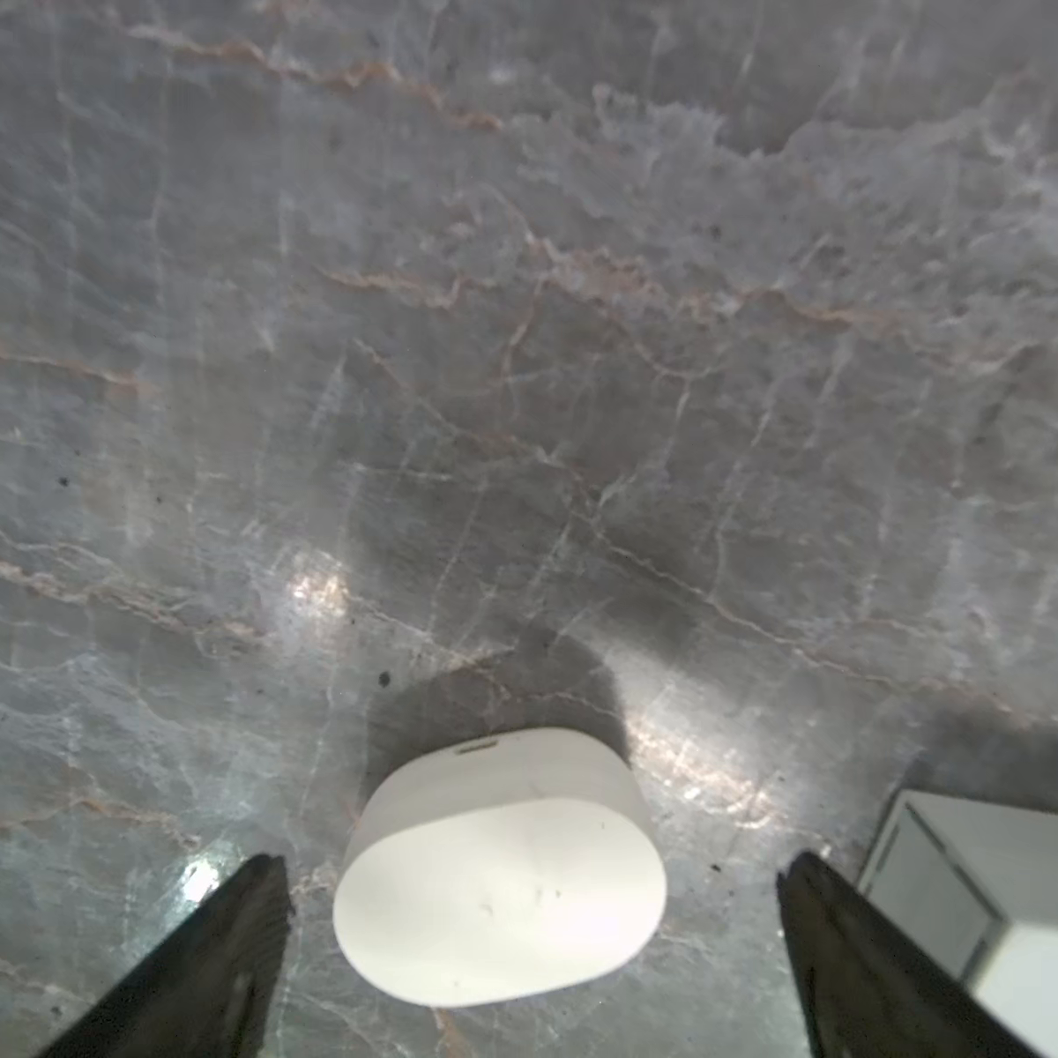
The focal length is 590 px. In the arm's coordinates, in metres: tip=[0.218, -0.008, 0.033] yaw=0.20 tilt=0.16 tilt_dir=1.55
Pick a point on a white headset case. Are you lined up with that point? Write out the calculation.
White headset case: at (498, 903)
Where the gripper would land: (528, 843)
Gap right in the picture ≈ -0.005 m
Gap up in the picture ≈ -0.011 m
Picture right, in the arm's axes = (cos(yaw), sin(yaw)) = (cos(0.20), sin(0.20)) = (0.980, 0.199)
Picture up, in the arm's axes = (-sin(yaw), cos(yaw)) = (-0.199, 0.980)
Move = gap right × picture right + gap up × picture up = -0.005 × (0.980, 0.199) + (-0.011) × (-0.199, 0.980) = (-0.003, -0.012) m
New position = tip + move = (0.218, -0.008) + (-0.003, -0.012) = (0.215, -0.020) m
Length of the move = √((-0.003)² + (-0.012)²) = 0.012 m
Lined up (within 0.02 m)? 0.012 < 0.02, so yes
